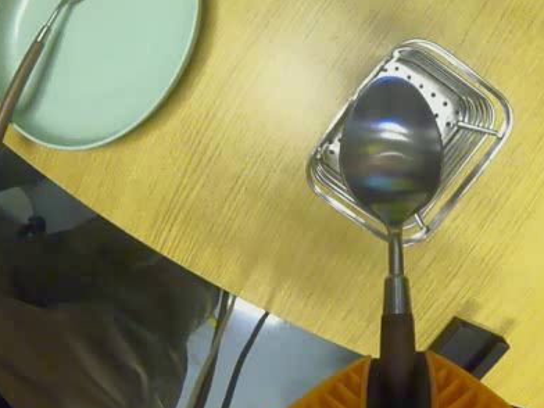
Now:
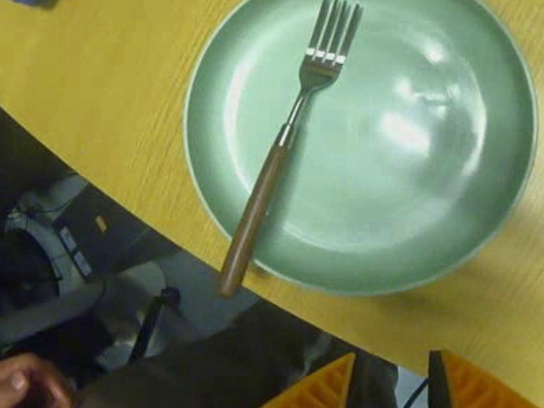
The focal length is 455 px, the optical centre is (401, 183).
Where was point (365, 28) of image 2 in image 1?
out of view
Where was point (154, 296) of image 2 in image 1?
[22, 224]
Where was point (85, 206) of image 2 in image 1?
out of view
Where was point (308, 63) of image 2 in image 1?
out of view
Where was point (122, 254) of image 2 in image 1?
out of view
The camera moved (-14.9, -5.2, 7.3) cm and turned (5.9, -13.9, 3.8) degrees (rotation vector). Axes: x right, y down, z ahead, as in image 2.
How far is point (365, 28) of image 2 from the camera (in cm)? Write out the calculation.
In image 1: out of view, so can't triangulate
Depth: about 26.0 cm
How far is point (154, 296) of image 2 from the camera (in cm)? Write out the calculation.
In image 1: (22, 224)
Lens distortion: too large to triangulate
Depth: about 113.9 cm
